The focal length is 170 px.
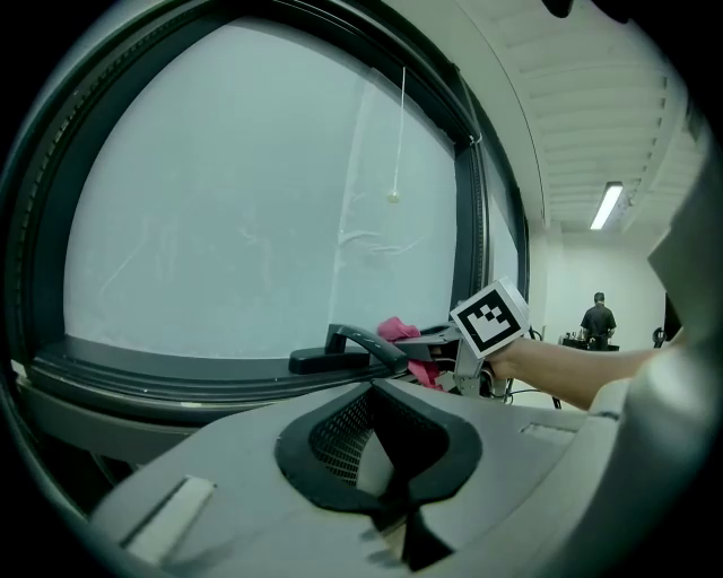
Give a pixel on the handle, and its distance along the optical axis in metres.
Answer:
(376, 344), 0.146 metres

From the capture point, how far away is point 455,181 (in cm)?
48.4

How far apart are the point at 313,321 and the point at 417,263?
25.9 centimetres

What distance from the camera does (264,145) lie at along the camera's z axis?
0.18 meters

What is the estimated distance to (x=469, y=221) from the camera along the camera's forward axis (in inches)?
17.72

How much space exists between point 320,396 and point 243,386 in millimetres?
115

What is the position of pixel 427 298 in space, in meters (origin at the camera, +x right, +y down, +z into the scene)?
(0.159, 0.022, 0.405)

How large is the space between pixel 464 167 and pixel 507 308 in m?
0.57

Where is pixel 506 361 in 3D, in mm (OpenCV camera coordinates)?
(181, 91, 168)

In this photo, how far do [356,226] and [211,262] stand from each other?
21.6 cm

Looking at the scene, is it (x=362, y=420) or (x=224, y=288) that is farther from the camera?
(x=224, y=288)

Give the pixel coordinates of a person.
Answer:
(595, 320)

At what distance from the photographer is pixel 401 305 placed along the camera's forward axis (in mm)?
351

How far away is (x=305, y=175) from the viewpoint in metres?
0.22

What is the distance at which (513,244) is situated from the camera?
4.036 feet

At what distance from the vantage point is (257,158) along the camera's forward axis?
175 mm

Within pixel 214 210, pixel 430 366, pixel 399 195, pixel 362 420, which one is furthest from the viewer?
pixel 399 195

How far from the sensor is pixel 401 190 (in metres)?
0.34

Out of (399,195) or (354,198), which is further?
(399,195)

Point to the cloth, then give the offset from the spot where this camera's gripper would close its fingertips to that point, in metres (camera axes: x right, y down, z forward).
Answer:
(398, 331), offset (0.049, 0.015, 0.162)
